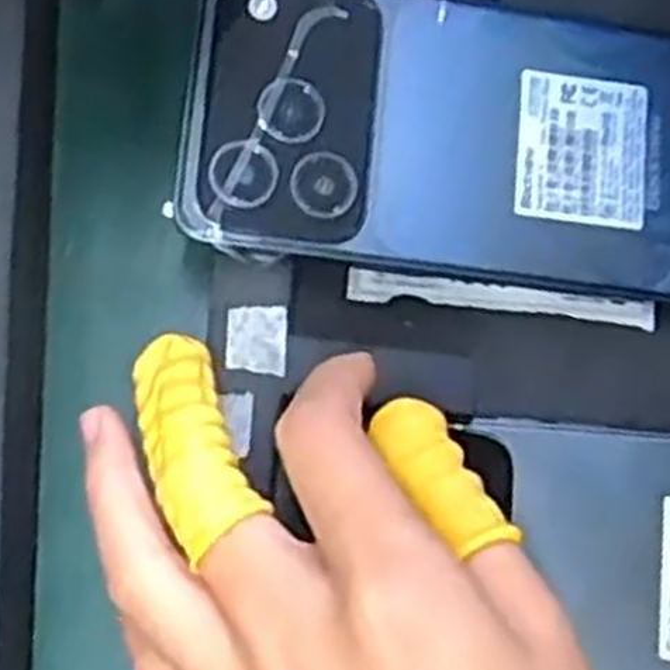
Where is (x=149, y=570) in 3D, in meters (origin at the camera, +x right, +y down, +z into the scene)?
(-0.037, 0.048, 0.226)

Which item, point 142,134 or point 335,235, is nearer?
point 335,235

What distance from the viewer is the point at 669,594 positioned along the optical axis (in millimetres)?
288

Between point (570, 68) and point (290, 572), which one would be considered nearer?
point (290, 572)

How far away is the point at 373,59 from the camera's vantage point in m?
0.290

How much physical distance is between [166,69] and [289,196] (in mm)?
66

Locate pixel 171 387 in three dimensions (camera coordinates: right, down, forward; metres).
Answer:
(-0.036, 0.012, 0.248)

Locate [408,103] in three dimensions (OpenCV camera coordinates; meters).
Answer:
(0.019, -0.061, 0.292)

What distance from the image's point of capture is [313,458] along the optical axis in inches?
8.64

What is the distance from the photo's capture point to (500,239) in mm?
290

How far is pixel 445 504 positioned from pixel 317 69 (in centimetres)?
12.0

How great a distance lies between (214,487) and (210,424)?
16 mm

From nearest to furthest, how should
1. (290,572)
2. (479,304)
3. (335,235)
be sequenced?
(290,572) < (335,235) < (479,304)

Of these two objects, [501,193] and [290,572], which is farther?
[501,193]

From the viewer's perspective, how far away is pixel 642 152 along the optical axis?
0.300m

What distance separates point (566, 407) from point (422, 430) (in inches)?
2.74

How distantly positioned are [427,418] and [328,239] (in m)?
0.057

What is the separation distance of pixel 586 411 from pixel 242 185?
10.9 centimetres

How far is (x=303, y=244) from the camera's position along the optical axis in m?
0.279

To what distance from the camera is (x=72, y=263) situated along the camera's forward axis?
324mm

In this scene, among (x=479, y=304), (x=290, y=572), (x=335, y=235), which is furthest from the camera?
(x=479, y=304)

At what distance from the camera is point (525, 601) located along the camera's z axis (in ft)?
0.723

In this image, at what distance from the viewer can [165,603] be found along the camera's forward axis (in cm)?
22.3
